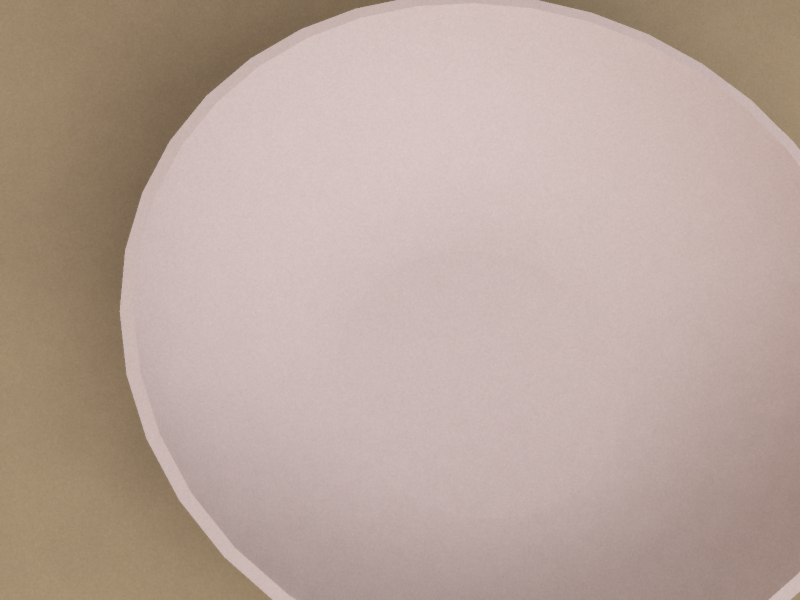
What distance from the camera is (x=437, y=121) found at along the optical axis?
1.414 feet

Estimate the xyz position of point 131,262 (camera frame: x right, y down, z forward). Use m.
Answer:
(-0.060, -0.008, 0.370)

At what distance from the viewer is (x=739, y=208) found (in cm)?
42.1

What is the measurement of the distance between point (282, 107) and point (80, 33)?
7.5 cm

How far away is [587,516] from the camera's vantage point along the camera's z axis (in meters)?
0.400

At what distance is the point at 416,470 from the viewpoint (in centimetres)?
40.0

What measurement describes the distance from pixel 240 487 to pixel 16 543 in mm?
55

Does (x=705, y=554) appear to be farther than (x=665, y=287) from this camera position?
No

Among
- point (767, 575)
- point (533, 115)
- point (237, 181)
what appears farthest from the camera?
point (533, 115)

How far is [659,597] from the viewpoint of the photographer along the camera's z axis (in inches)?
14.82

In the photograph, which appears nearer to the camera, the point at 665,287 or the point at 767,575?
the point at 767,575

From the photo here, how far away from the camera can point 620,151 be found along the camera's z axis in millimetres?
432

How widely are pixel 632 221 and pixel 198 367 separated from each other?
0.124m

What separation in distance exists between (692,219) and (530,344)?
54 millimetres

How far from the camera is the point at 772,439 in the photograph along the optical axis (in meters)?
0.399

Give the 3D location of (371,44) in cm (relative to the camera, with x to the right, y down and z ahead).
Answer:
(-0.7, -6.5, 41.6)

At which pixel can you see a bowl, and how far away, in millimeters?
[476, 314], 422 millimeters

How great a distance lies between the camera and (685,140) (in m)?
0.426
